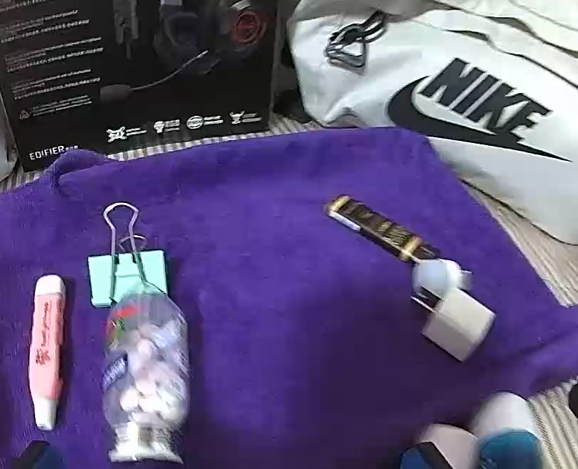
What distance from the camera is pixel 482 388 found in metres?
0.179

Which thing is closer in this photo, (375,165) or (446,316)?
(446,316)

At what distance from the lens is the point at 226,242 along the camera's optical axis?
10.54 inches

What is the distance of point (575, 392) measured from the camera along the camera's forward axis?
14.4 cm

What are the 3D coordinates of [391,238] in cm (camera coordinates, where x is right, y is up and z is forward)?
(6.5, -0.1, 27.6)

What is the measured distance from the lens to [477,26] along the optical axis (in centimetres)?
30.0

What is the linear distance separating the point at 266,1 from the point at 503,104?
0.187 m

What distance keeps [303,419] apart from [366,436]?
0.142 feet

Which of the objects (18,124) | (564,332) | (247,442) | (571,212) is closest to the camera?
(247,442)

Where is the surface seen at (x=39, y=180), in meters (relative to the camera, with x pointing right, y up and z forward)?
(-0.151, 0.040, 0.241)

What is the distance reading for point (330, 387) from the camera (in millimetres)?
206

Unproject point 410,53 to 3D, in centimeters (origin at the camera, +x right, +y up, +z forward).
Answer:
(9.6, 14.3, 31.4)

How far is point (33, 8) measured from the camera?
23.0 cm

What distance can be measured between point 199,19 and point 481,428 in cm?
30.6

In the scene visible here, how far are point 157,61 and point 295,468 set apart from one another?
0.925 feet

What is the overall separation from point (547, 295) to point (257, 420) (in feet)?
0.608

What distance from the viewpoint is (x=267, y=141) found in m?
0.300

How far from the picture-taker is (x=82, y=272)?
238 millimetres

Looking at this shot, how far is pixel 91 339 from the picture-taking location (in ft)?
0.678

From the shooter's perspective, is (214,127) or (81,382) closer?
(81,382)

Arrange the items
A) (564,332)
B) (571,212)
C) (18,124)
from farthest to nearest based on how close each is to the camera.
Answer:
1. (571,212)
2. (18,124)
3. (564,332)

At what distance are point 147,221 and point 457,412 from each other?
0.211 meters

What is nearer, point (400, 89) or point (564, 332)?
point (564, 332)
